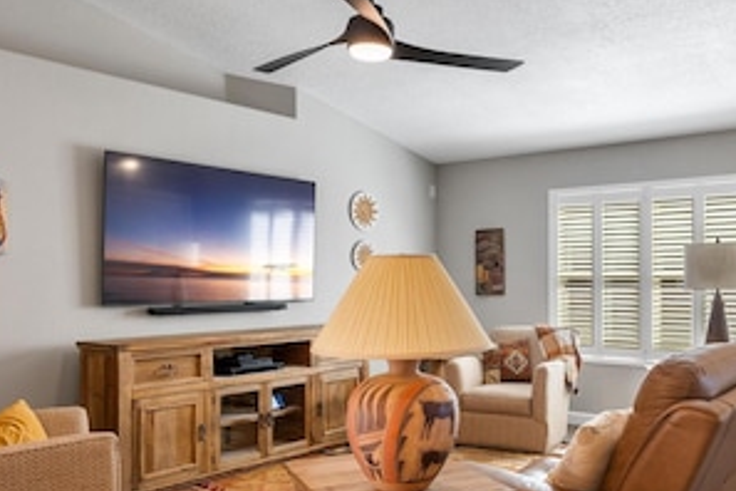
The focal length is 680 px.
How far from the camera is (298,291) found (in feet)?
17.0

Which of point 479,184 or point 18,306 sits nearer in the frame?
point 18,306

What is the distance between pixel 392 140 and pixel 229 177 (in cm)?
182

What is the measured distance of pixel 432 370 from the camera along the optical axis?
214 inches

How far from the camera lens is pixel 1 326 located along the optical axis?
3.98 m

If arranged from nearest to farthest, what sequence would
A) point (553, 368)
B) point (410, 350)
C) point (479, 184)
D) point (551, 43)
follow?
1. point (410, 350)
2. point (551, 43)
3. point (553, 368)
4. point (479, 184)

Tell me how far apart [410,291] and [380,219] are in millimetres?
4185

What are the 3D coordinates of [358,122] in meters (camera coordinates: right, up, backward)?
(-0.03, 1.01, -5.82)

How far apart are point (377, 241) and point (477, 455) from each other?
2156mm

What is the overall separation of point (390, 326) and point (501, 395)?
3.08m

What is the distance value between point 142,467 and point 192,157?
1.97m

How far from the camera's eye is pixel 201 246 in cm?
466

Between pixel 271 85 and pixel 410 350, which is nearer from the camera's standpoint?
pixel 410 350

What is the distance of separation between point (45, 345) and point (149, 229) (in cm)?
86

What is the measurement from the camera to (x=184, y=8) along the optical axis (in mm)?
4406

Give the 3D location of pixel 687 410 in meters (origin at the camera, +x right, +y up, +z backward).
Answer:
(0.88, -0.45, -1.74)

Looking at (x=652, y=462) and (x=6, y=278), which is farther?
(x=6, y=278)

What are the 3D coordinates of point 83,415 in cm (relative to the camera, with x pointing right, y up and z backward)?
(-127, -79, -339)

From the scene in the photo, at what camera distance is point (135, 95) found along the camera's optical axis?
4.53m

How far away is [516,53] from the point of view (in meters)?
4.02

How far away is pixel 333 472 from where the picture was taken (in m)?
1.99

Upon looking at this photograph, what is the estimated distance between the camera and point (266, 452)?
14.4 feet

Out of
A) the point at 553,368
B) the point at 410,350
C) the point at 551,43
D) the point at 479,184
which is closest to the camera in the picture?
the point at 410,350
